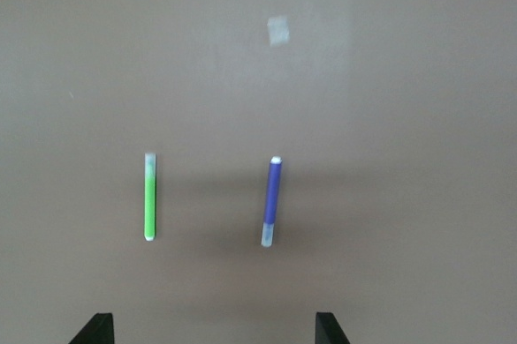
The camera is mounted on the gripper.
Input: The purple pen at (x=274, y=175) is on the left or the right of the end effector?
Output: Right.
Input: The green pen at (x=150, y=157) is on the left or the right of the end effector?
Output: Left.
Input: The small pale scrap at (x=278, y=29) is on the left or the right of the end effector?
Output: Right.
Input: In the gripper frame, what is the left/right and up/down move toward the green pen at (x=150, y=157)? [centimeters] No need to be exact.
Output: Left by 11 centimeters, up by 8 centimeters.
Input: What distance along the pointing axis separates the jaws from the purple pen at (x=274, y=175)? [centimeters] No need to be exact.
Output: Roughly 32 centimeters.
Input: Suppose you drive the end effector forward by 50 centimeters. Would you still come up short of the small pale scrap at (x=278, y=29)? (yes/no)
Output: No.
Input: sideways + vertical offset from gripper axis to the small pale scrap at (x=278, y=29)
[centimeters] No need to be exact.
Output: Right by 6 centimeters, up by 24 centimeters.
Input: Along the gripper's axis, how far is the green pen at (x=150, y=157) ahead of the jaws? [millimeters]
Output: Roughly 330 millimeters.
